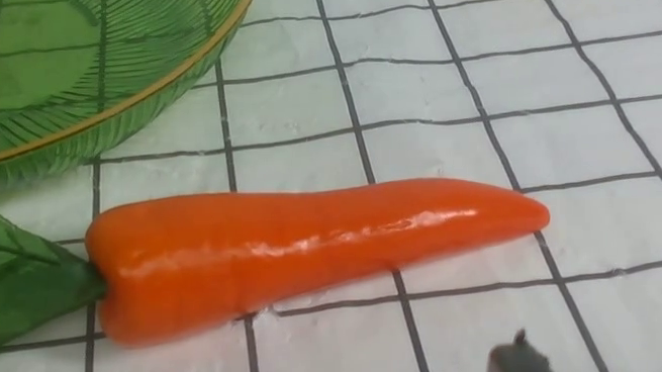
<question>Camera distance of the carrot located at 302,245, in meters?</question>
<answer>About 0.275 m.</answer>
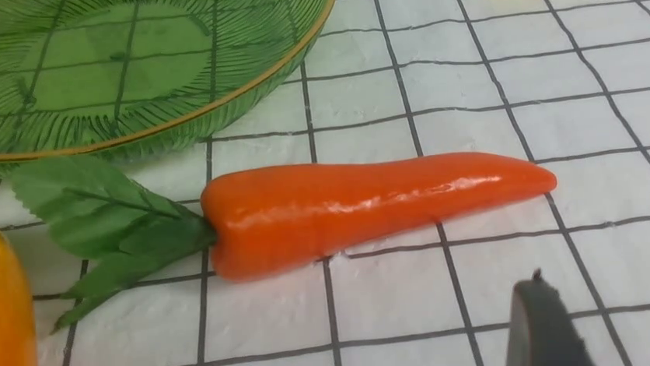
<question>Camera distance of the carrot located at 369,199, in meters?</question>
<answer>About 0.277 m.</answer>
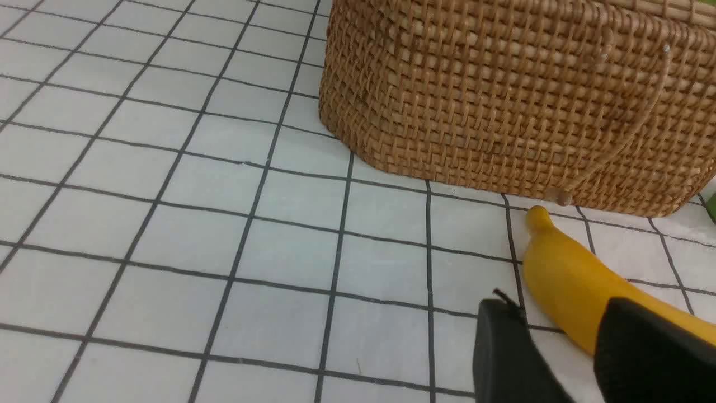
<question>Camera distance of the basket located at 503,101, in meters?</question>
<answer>About 0.262 m.</answer>
